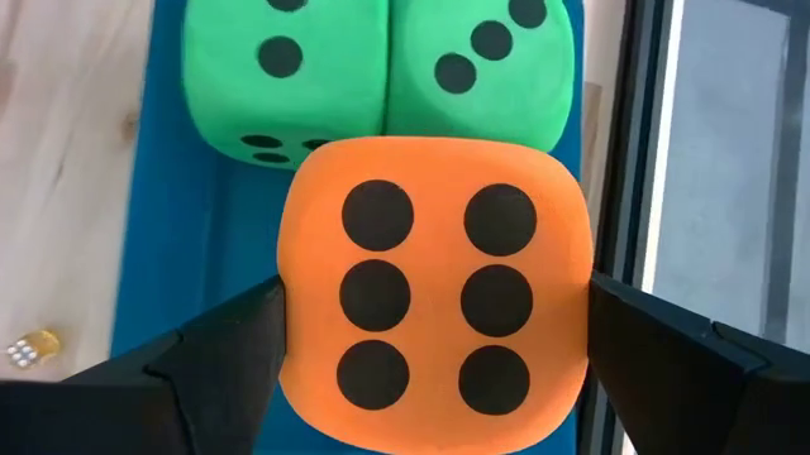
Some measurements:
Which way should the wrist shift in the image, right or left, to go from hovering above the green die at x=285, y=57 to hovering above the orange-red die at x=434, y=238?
Right.
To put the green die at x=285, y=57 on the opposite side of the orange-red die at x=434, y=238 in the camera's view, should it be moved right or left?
Right.
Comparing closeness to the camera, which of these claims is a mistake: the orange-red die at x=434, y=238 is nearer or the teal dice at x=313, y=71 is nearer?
The teal dice is nearer.
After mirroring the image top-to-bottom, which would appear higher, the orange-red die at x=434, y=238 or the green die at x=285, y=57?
The orange-red die.
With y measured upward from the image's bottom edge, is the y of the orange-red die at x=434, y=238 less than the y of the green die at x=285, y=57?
Yes.
